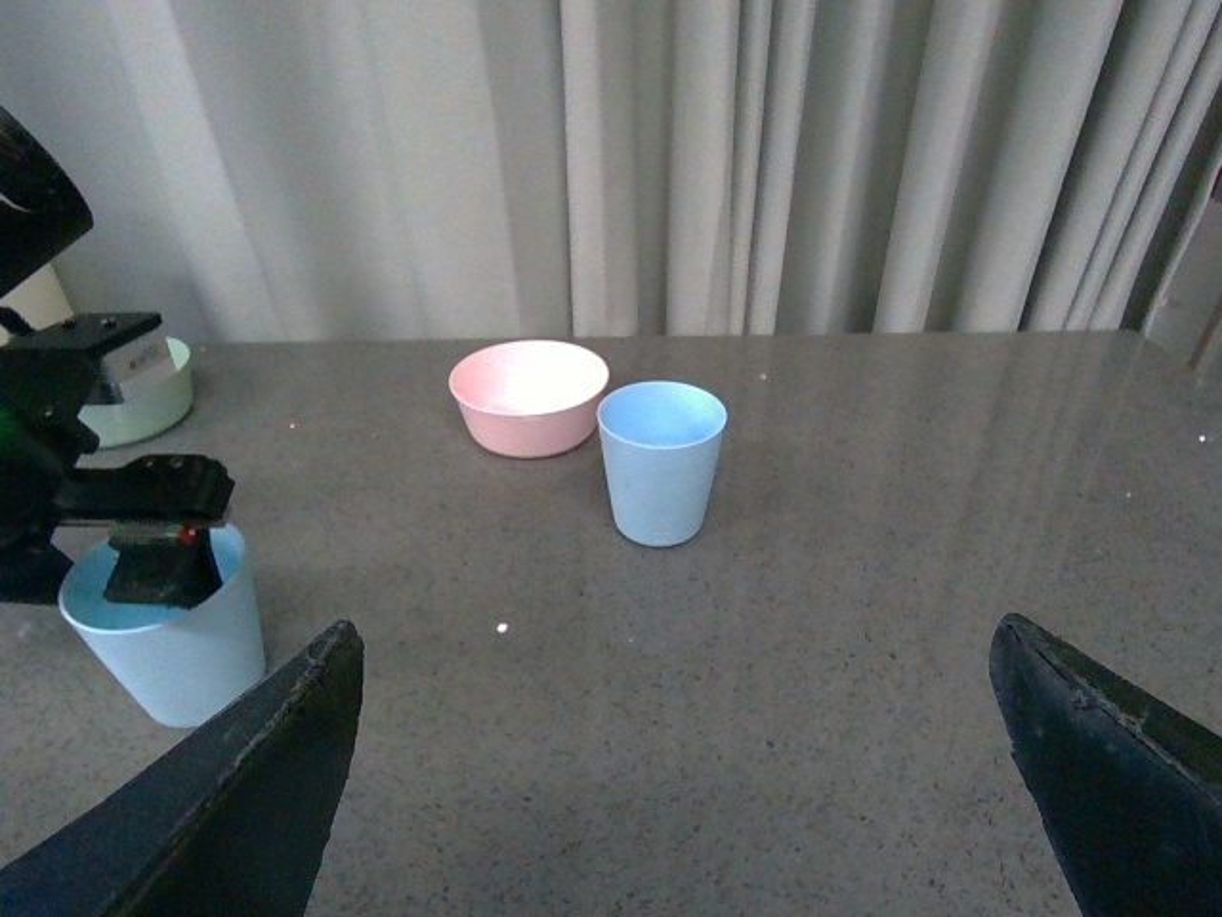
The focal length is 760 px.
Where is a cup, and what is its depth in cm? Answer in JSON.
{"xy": [659, 428], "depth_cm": 49.7}
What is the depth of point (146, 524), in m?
0.305
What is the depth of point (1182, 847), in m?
0.071
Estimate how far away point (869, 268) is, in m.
0.753
